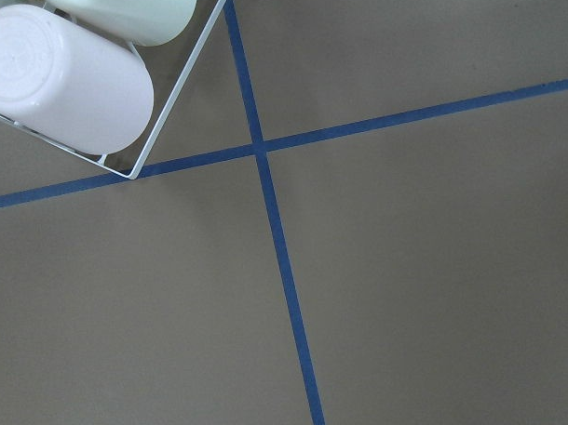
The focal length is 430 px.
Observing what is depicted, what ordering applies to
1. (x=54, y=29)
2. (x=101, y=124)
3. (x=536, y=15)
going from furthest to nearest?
(x=536, y=15) → (x=101, y=124) → (x=54, y=29)

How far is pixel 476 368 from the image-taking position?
376mm

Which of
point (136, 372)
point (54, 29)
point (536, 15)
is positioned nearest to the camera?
point (54, 29)

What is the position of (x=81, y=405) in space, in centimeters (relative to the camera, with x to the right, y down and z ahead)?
(-17.0, 16.3, 36.4)

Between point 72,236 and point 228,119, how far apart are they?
167 millimetres

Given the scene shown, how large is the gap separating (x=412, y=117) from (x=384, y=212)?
0.291 ft

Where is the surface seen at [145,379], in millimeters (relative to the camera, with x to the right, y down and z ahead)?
(-117, 142, 367)

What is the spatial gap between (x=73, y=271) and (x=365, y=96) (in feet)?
0.97

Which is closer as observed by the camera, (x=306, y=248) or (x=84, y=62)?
(x=84, y=62)

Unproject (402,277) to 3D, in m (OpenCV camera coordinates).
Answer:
(0.104, 0.057, 0.378)

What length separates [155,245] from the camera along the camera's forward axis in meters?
0.37

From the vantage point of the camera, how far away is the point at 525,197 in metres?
0.38

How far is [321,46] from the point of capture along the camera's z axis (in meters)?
0.39

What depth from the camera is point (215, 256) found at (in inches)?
14.71

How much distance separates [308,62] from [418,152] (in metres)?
0.13

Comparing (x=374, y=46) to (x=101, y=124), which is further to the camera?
(x=374, y=46)

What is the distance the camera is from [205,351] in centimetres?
37.0

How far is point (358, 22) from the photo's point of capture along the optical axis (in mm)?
387

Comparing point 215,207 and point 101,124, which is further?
point 215,207

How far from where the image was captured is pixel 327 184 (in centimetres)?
37.9

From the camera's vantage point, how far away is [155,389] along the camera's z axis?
1.204ft

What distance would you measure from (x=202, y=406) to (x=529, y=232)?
32.3 cm

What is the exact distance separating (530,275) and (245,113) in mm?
289
